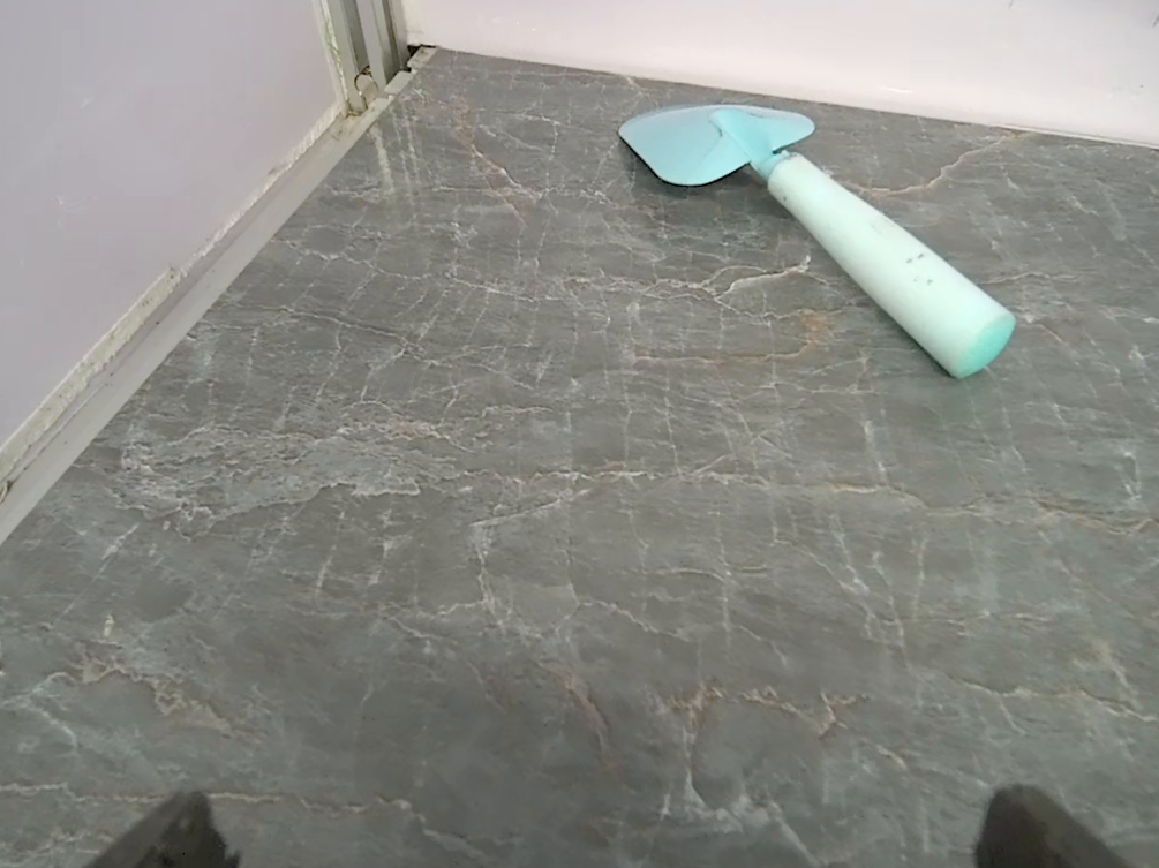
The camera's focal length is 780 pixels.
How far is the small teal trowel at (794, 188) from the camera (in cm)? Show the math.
Real size ~ 16.3 cm
Endpoints: (673, 107), (1011, 334)
Apparent size = sqrt((1011 - 673)**2 + (334 - 107)**2) = 407 px
Depth = focal length * real size / apparent size = 780 * 16.3 / 407 = 31.2 cm
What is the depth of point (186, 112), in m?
0.344
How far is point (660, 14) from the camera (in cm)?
41.4
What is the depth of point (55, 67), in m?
0.286
